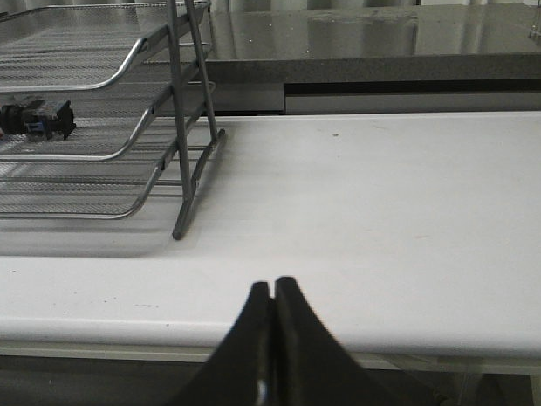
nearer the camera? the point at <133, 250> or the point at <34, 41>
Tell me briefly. The closer one is the point at <133, 250>.
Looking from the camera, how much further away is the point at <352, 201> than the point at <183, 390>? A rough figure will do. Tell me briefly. My estimate is 17 inches.
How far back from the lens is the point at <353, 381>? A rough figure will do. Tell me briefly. Around 3 inches.
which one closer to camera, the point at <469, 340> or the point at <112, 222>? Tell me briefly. That's the point at <469, 340>.
